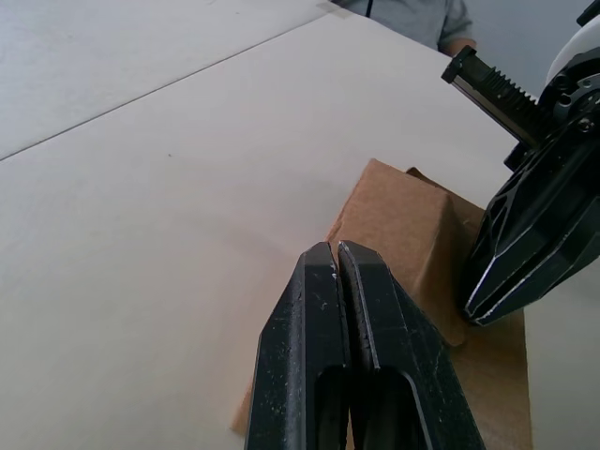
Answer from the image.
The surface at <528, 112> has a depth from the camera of 14.5 cm.
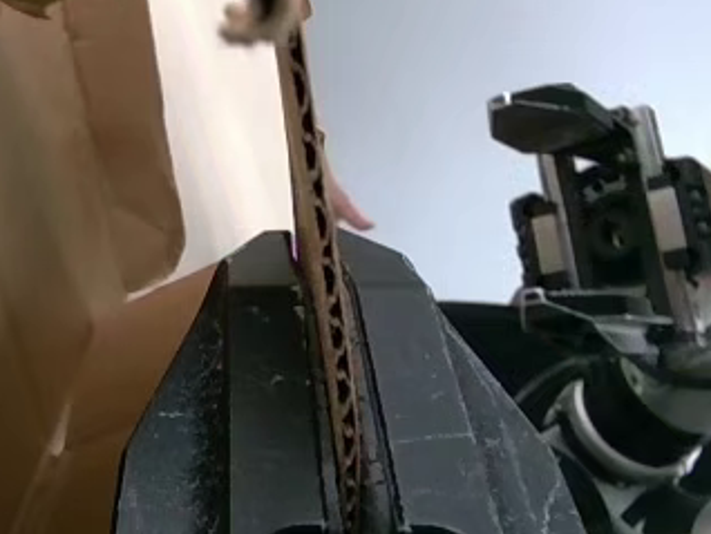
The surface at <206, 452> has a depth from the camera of 6.5 cm.
